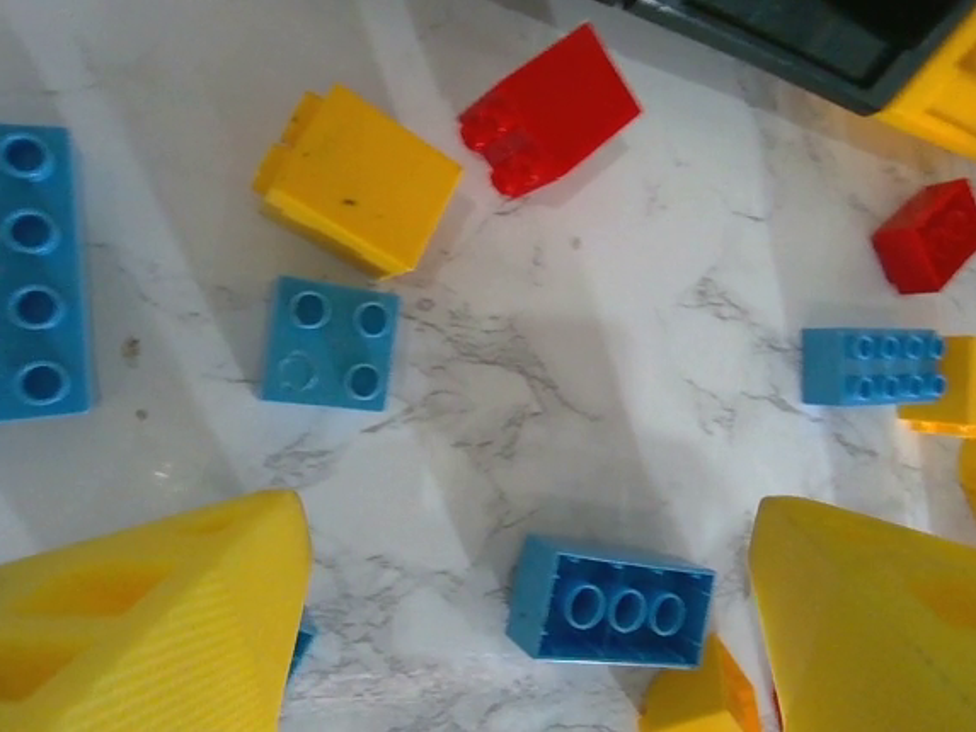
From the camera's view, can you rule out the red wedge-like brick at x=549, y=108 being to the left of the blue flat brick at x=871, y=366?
no
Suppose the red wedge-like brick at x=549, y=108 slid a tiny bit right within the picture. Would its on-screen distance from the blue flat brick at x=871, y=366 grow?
no
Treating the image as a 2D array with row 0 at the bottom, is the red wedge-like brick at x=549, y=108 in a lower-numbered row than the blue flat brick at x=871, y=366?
no
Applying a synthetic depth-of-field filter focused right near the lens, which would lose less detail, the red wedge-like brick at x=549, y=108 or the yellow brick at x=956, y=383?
the red wedge-like brick
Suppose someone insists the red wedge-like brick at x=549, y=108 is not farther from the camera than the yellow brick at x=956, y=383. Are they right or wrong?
right
